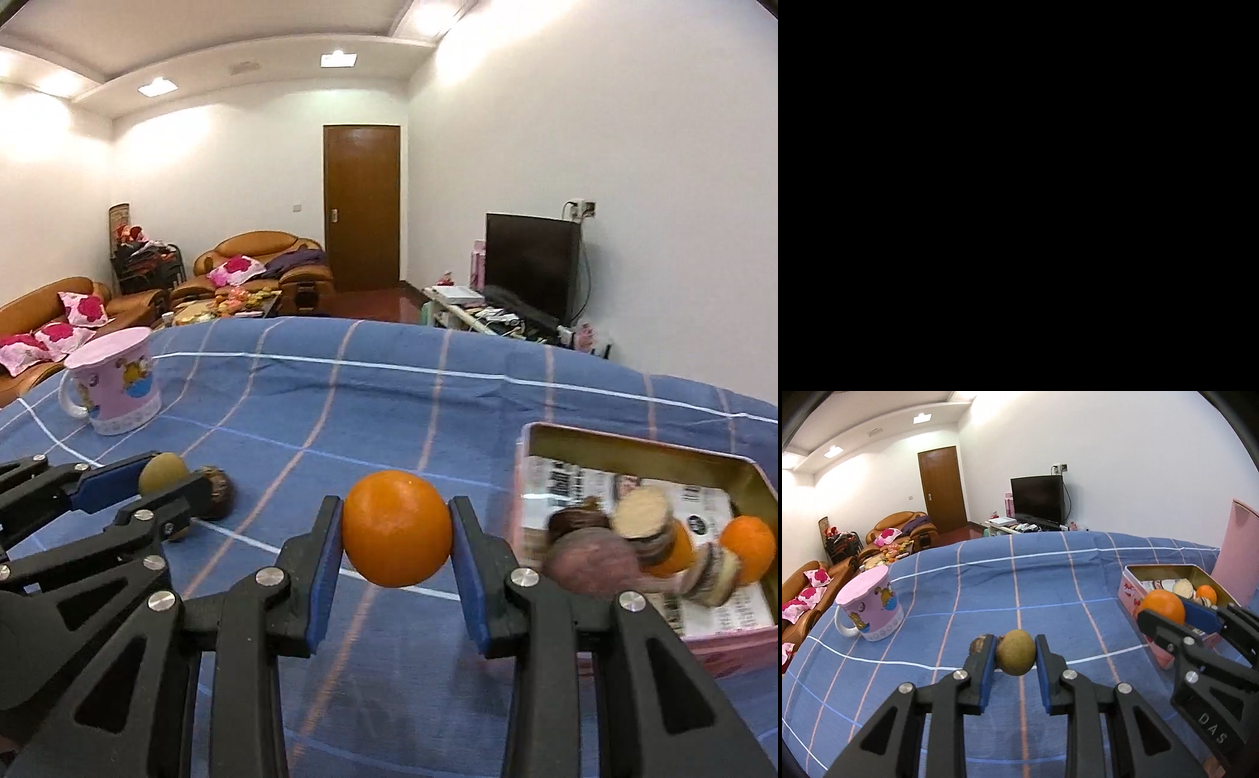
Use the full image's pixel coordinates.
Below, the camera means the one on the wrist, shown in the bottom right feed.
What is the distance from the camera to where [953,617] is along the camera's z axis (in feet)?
0.769

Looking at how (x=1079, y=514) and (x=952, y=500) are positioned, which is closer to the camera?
(x=1079, y=514)

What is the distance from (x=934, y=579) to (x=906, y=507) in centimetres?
403.9

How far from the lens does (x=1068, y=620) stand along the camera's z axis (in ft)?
0.702

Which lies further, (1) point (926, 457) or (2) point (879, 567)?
(1) point (926, 457)

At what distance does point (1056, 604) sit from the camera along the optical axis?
9.48 inches

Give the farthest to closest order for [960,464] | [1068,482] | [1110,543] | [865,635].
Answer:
1. [960,464]
2. [1068,482]
3. [1110,543]
4. [865,635]

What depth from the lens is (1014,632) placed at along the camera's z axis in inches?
4.33

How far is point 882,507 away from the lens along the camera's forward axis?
278.2 cm

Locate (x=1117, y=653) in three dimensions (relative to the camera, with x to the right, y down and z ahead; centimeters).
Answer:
(10.8, 6.2, 16.5)

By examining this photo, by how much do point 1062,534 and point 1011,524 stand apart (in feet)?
5.747

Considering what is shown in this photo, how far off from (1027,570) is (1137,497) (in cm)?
115.8

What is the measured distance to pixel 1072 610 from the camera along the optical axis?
229 mm

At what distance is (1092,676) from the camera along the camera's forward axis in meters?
0.149

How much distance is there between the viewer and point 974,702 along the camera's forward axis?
0.065 meters

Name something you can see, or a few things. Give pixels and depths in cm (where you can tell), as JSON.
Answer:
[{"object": "dark brown fruit", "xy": [977, 644]}, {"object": "blue checked cloth", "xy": [1050, 575], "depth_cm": 27.1}, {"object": "pink cartoon mug", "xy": [871, 604], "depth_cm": 18.5}, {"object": "small yellow-brown round fruit", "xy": [1015, 653], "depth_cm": 10.0}]

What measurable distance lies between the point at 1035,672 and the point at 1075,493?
1.568 m

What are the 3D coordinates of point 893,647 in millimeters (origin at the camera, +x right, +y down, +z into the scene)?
(-160, 71, 194)
